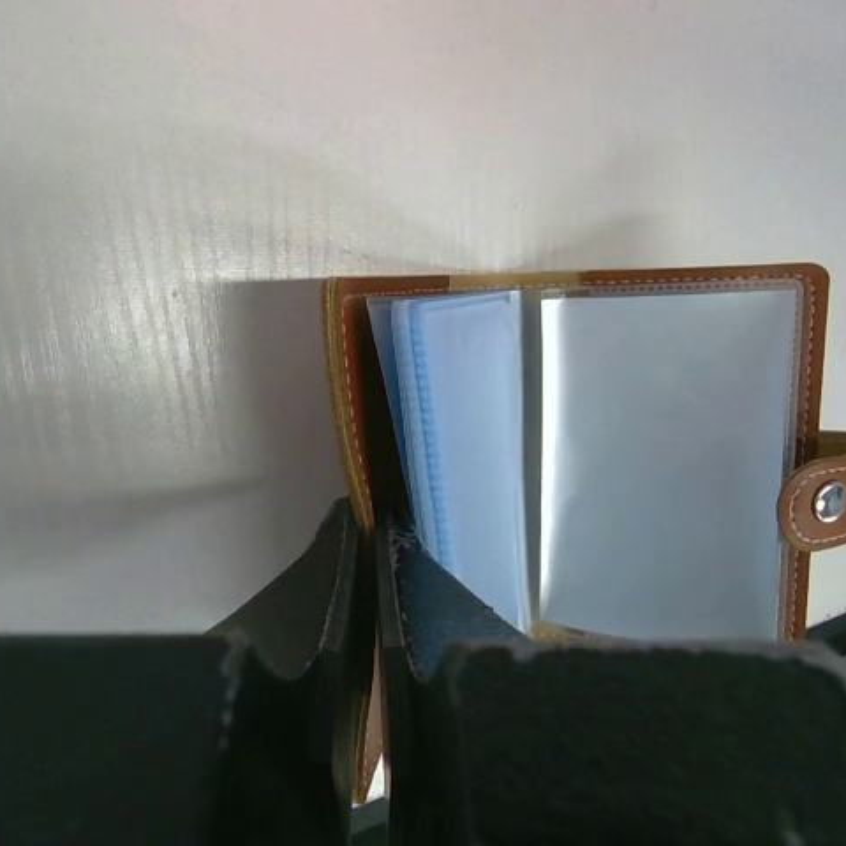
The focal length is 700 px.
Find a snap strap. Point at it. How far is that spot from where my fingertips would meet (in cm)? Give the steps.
Where the fingertips would meet: at (356, 512), depth ≈ 14.9 cm
Snap strap: at (836, 497), depth ≈ 15.7 cm
Forward = object depth - fingertip depth = 15.7 - 14.9 = 0.8 cm
Right of the fingertips ≈ 11.0 cm
Down from the fingertips ≈ -0.2 cm
Total distance = √(forward² + right² + down²) = √(0.8² + 11.0² + (-0.2)²) = 11.0 cm
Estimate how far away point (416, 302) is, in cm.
12.8
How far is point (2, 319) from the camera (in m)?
0.14
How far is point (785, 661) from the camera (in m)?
0.03
